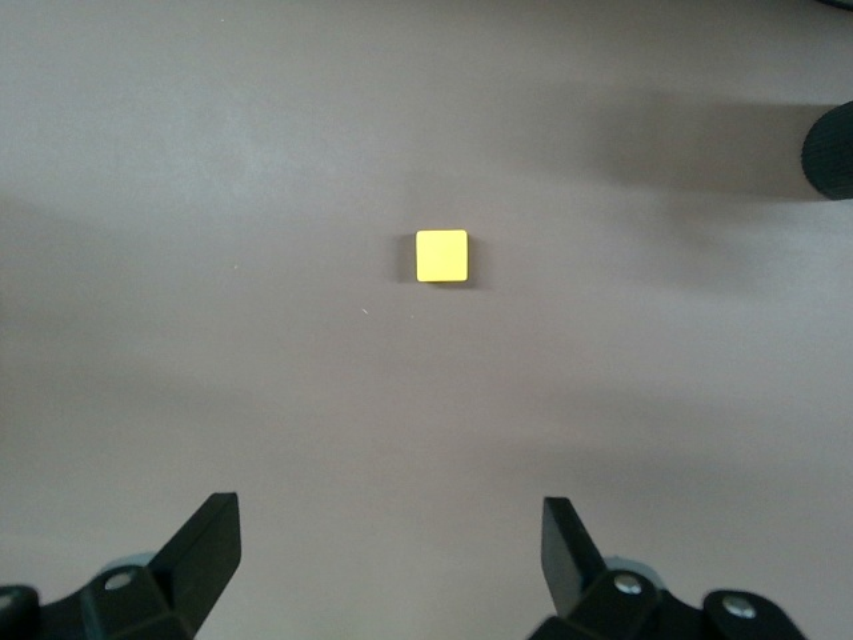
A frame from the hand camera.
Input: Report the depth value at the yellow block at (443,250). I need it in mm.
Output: about 506 millimeters
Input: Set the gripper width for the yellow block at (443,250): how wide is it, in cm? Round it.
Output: about 5 centimeters
